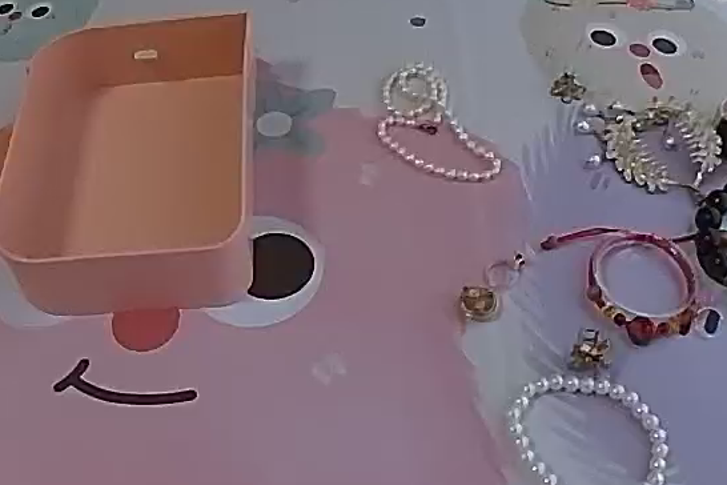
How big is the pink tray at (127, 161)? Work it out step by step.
True size ≈ 13.8 cm
Opposite edges: (4, 164), (248, 164)
Apparent size = 248 − 4 = 244 px
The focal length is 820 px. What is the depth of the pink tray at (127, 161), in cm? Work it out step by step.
Distance from the camera = focal length × true size / apparent size = 820 × 13.8 / 244 = 46.4 cm
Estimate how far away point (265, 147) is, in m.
0.472
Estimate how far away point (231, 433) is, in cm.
36.4
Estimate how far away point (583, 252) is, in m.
0.423
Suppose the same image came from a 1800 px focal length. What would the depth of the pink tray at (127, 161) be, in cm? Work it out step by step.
Distance from the camera = focal length × true size / apparent size = 1800 × 13.8 / 244 = 101.8 cm
